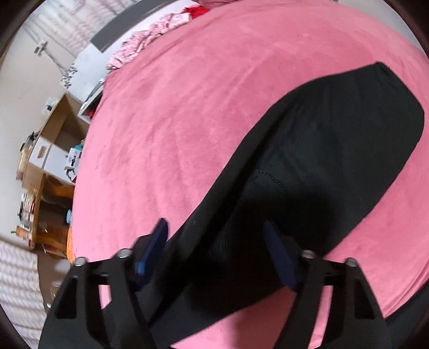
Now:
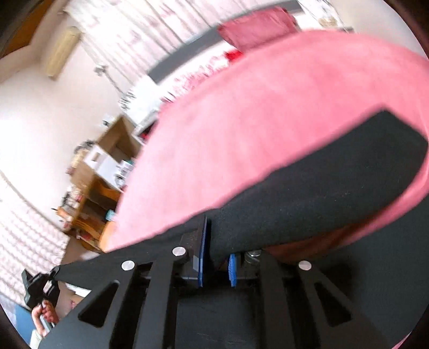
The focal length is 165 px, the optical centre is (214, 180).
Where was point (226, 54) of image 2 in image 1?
[187, 9]
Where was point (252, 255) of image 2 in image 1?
on the gripper
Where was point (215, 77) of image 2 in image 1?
[172, 34]
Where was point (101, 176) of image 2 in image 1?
[51, 173]
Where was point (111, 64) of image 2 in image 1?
[52, 40]
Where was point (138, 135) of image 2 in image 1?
[84, 113]
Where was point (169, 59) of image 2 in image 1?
[116, 20]
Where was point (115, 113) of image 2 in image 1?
[58, 94]
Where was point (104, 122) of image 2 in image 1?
[47, 107]
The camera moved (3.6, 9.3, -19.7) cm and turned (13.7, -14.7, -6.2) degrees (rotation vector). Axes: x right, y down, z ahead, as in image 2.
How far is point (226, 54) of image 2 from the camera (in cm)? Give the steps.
In image 1: (187, 9)
Lens distortion: too large to triangulate
Depth ≈ 114.6 cm
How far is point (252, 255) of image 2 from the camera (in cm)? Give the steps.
In image 1: it moves with the camera, so can't triangulate
Depth ≈ 7.9 cm
